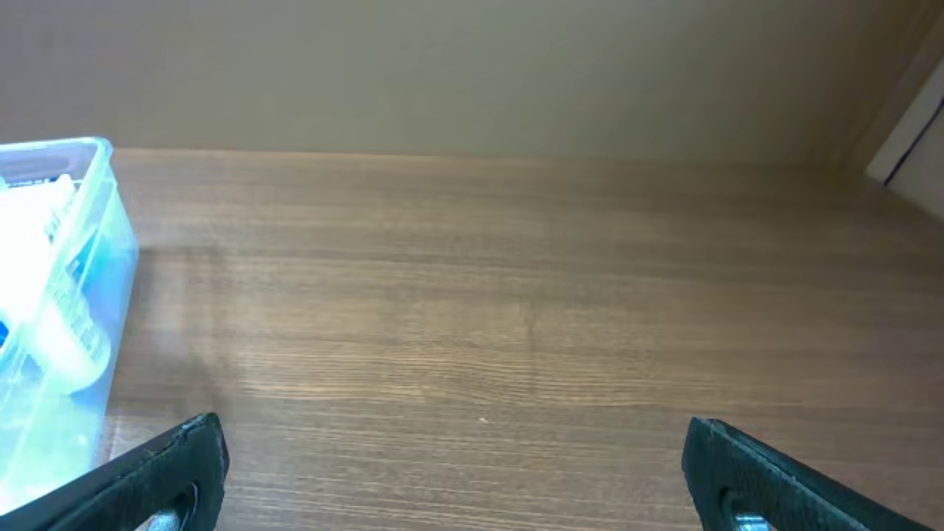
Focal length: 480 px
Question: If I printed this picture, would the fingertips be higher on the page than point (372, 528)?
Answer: Yes.

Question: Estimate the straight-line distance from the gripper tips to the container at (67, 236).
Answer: The container at (67, 236) is 286 mm away.

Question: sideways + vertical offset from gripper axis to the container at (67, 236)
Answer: Move 225 mm to the left and 25 mm down.

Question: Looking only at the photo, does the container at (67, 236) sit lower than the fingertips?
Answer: No.

